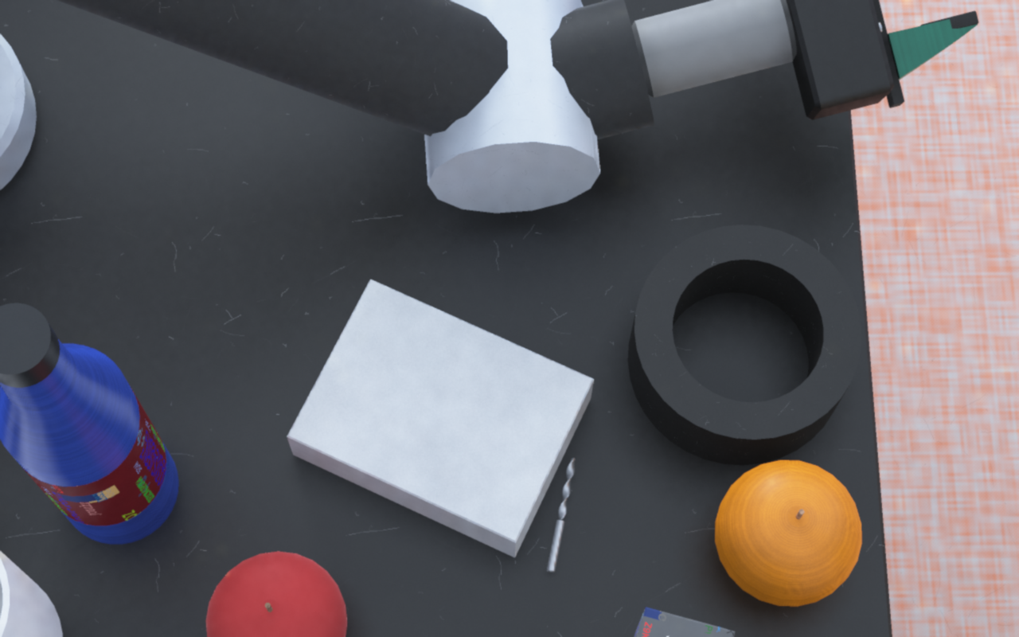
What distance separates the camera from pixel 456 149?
0.931 meters

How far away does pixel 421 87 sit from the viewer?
91.2 centimetres

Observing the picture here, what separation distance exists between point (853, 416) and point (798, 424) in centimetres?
6.3

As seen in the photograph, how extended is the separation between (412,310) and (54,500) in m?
0.202

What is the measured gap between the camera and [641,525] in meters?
0.960

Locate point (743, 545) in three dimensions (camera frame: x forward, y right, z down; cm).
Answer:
(90.1, 11.2, 10.8)

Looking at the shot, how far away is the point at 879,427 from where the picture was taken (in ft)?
5.698

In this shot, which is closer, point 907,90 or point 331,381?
point 331,381

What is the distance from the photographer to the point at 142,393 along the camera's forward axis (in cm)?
98.1

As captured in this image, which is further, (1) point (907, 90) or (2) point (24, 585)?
(1) point (907, 90)

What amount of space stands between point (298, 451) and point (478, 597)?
0.118 meters

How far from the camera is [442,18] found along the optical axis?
914 millimetres

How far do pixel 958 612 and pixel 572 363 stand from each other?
0.817m

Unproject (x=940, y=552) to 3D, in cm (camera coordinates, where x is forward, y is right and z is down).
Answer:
(169.8, 38.8, 21.0)

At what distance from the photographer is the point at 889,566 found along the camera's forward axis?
5.553 feet

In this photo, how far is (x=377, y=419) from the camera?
94.1 centimetres

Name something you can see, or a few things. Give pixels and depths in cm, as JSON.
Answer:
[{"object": "bottle", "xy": [81, 431], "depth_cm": 80.8}, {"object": "box", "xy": [441, 417], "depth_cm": 94.2}]

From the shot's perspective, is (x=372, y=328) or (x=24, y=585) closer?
(x=24, y=585)
